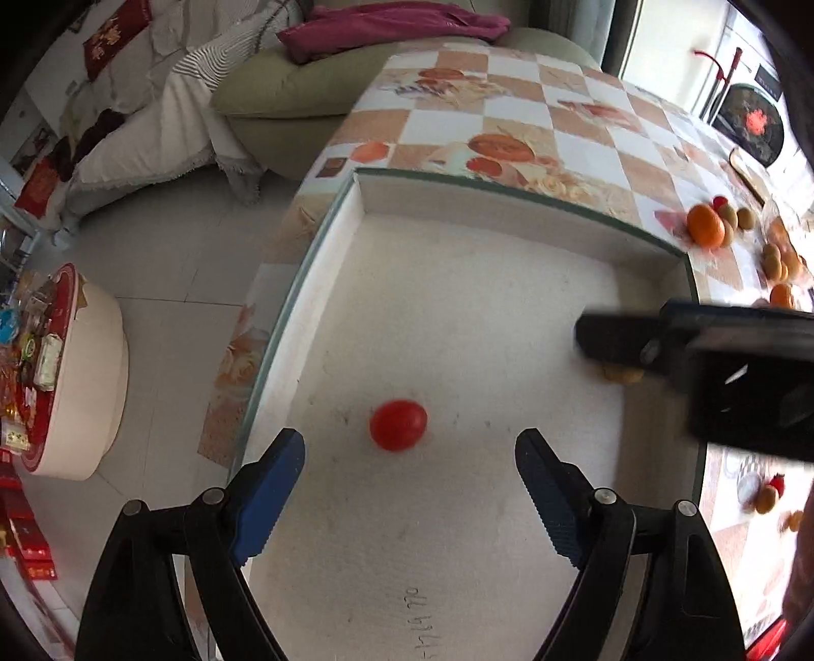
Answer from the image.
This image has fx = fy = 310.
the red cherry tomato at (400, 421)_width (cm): 2.4
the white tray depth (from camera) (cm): 16.1
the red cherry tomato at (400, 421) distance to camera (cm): 12.3
